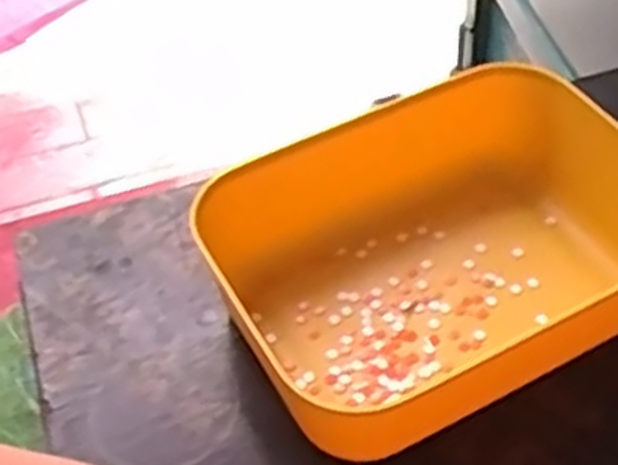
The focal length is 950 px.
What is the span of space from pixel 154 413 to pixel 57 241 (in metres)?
0.12

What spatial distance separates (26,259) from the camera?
0.47 meters

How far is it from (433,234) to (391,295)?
0.04 meters

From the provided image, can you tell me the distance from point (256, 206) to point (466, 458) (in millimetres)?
144

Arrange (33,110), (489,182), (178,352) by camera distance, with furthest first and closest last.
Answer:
(33,110) > (489,182) > (178,352)

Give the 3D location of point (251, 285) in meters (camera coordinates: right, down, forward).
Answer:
(-0.027, 0.025, 0.452)

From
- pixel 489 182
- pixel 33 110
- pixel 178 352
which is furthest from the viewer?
pixel 33 110

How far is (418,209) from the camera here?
469 millimetres

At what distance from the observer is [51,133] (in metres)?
2.28

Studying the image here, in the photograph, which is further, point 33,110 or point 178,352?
point 33,110

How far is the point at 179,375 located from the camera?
419mm

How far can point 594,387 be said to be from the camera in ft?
1.32

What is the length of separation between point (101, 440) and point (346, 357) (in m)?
0.11

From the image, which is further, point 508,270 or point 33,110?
point 33,110

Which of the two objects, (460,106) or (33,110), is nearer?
(460,106)

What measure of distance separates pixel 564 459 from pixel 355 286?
122mm

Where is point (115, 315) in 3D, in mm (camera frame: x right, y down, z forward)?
(-90, 38, 444)

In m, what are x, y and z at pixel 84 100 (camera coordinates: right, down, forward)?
(-0.561, -0.332, 2.401)

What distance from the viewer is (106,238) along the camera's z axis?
0.48 metres

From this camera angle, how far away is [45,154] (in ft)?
7.34

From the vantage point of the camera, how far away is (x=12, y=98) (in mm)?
2458

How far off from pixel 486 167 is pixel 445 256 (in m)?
0.05

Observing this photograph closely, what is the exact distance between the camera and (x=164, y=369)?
0.42 metres
